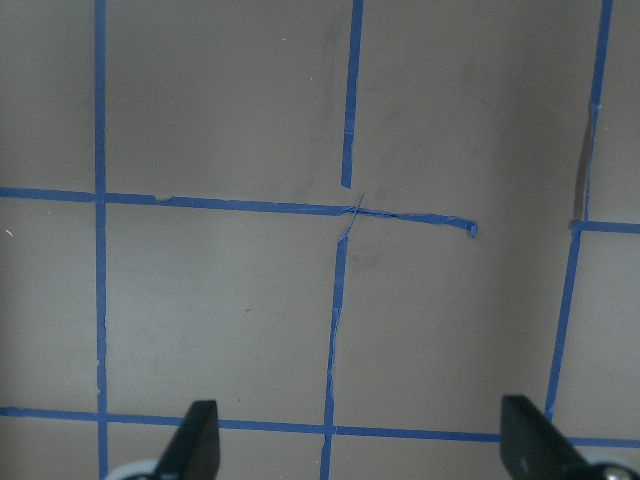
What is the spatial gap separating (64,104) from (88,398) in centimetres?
30.6

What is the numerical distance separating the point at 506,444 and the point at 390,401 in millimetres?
376

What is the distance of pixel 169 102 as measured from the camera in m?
0.451

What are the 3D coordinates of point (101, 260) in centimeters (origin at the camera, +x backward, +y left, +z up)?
(-47.5, 22.5, -1.9)

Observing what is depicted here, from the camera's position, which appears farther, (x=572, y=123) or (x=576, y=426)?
(x=576, y=426)

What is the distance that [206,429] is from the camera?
132mm

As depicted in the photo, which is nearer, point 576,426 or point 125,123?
point 125,123

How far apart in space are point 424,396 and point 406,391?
0.020 meters

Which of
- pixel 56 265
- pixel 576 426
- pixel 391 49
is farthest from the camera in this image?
pixel 576 426

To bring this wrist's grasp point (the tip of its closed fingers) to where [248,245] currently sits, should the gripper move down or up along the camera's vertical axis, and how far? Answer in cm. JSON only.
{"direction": "up", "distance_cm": 5.4}

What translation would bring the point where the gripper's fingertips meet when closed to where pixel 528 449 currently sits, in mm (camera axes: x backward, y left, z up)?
(35, -44, 1)

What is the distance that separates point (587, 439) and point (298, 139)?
452 millimetres

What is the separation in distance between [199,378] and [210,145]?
245 millimetres

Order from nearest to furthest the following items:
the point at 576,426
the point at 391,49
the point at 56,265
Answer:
the point at 391,49
the point at 56,265
the point at 576,426

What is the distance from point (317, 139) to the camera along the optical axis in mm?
458

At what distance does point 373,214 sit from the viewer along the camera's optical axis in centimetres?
46.9

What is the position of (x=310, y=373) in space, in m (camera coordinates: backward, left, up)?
(-0.495, 0.011, -0.141)

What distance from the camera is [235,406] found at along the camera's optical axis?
501 mm

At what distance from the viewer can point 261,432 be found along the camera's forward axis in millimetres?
506

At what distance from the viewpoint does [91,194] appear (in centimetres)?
46.5

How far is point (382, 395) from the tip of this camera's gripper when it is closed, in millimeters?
360

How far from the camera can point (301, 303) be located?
48.3 cm

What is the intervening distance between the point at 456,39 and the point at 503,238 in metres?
0.201

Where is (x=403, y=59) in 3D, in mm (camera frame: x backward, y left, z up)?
(-446, -79, 175)

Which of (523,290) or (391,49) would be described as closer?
(391,49)

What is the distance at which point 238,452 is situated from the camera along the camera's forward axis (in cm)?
51.0

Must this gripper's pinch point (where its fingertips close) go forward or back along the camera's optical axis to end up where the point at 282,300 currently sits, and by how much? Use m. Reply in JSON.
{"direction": "forward", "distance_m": 0.322}
